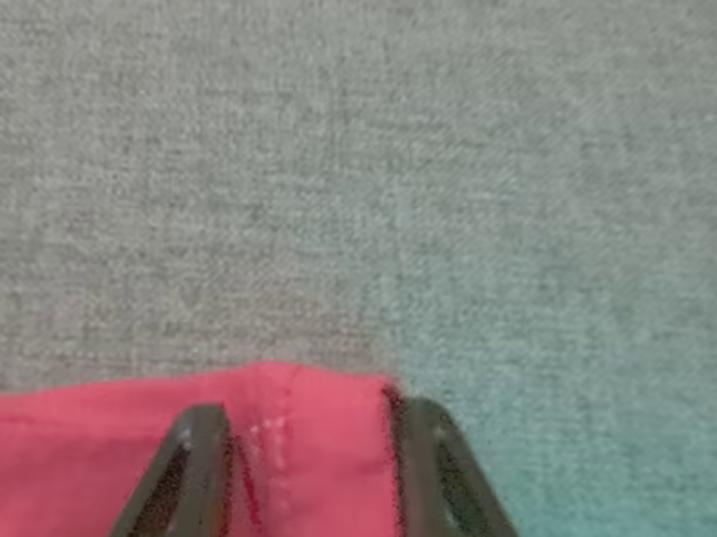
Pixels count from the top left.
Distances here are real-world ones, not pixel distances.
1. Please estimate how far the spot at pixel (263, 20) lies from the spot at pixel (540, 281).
5.9 cm
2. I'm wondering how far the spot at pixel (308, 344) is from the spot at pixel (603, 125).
5.6 cm
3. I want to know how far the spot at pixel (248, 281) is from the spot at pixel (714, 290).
6.3 cm
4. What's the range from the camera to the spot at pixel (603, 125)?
13.5 cm
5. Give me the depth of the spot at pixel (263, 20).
14.1 cm
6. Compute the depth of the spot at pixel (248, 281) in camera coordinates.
11.9 cm
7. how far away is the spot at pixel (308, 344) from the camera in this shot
11.6 cm
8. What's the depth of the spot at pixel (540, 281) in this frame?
12.3 cm
